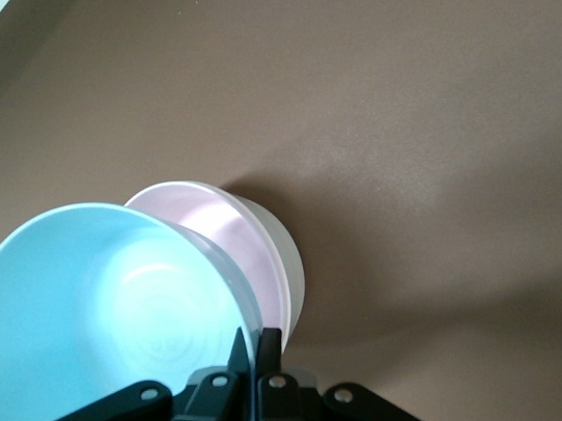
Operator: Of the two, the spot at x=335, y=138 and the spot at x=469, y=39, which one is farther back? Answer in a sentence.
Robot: Comparing the spot at x=335, y=138 with the spot at x=469, y=39, the object at greater depth is the spot at x=335, y=138.
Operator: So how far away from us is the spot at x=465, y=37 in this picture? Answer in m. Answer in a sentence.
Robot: The image puts the spot at x=465, y=37 at a depth of 0.191 m.
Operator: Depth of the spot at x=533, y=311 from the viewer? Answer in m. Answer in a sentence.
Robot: The spot at x=533, y=311 lies at roughly 0.186 m from the camera.
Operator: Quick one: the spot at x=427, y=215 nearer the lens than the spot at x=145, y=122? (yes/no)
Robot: Yes.
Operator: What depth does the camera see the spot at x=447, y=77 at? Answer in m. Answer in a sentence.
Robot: From where the picture was taken, the spot at x=447, y=77 is about 0.195 m away.
